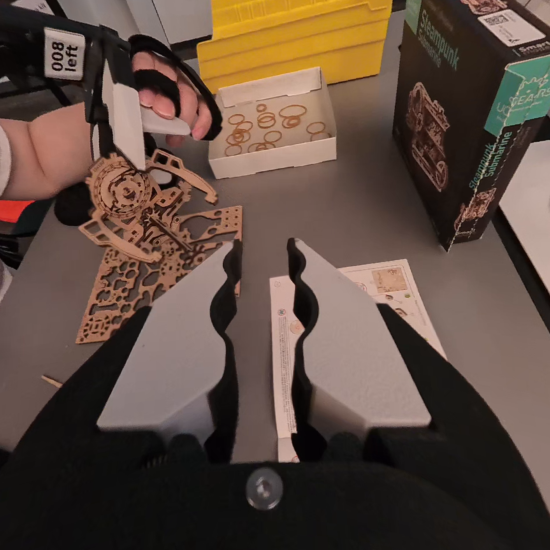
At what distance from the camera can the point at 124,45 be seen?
224 millimetres

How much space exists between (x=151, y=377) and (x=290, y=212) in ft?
1.07

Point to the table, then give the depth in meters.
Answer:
(361, 220), 0.355 meters

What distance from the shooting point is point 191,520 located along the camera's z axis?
47mm

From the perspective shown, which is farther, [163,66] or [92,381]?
[163,66]

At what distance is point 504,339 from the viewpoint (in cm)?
26.2

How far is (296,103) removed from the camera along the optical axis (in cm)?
49.8

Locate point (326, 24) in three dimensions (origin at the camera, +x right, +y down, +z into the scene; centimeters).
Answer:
(7.3, -35.1, 43.3)

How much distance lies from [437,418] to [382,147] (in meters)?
0.41

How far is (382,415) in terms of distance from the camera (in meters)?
0.07

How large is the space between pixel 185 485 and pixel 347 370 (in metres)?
0.04

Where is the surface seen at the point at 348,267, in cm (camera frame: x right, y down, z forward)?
(7.5, -0.8, 32.4)

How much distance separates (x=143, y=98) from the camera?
0.23 m

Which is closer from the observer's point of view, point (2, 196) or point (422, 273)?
point (422, 273)

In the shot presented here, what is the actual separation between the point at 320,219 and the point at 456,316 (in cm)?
17.0

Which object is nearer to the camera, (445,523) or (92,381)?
(445,523)

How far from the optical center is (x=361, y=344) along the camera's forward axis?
0.270 ft

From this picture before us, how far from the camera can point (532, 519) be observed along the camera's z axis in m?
0.05
